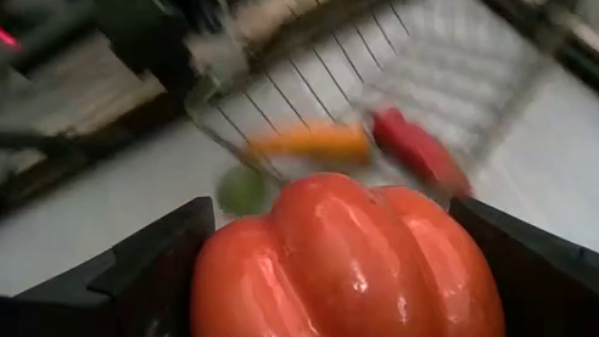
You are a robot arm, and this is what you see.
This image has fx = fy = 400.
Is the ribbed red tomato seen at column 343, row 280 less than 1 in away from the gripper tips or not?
no
